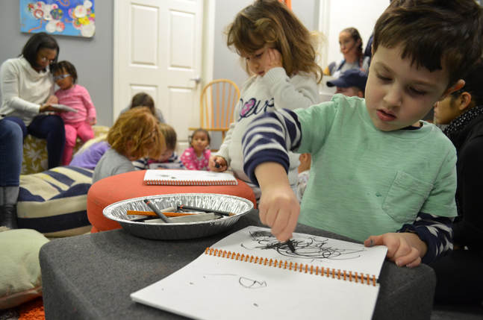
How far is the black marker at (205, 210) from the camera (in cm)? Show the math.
Opposite edges: (176, 207), (234, 214)
Physical size across the view ≈ 9.4 cm
Size in the image = √((234 − 176)² + (214 − 207)²) = 58 px
Focal length ≈ 360 px
Depth = focal length × physical size / size in the image = 360 × 9.4 / 58 = 58.3 cm
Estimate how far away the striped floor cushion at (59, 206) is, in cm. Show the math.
Opposite edges: (16, 203), (86, 203)
Physical size across the view ≈ 29.0 cm
Size in the image = 86 − 16 = 70 px
Depth = focal length × physical size / size in the image = 360 × 29.0 / 70 = 149.1 cm
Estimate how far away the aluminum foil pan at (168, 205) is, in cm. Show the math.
Opposite edges: (103, 216), (253, 207)
Physical size across the view ≈ 22.5 cm
Size in the image = √((253 − 103)² + (216 − 207)²) = 150 px
Depth = focal length × physical size / size in the image = 360 × 22.5 / 150 = 54.0 cm
